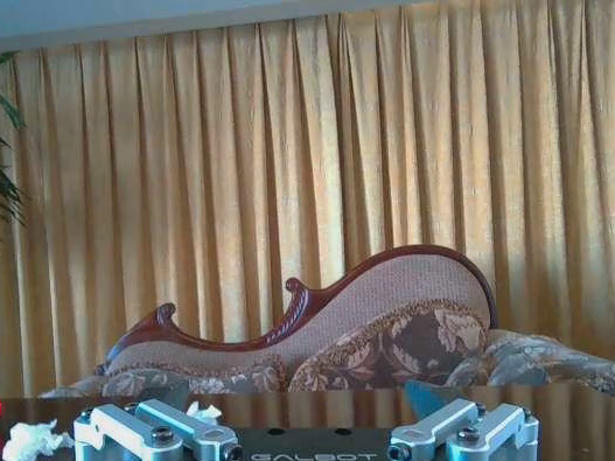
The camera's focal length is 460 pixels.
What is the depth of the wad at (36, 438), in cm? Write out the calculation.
Actual span ≈ 3.8 cm
Edges: (35, 423), (38, 456)
Apparent span = √((38 − 35)² + (456 − 423)²) = 33 px
Distance from the camera = focal length × actual span / apparent span = 460 × 3.8 / 33 = 53.0 cm
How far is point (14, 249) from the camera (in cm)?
264.1
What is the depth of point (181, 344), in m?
1.972
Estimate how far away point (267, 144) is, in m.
2.471
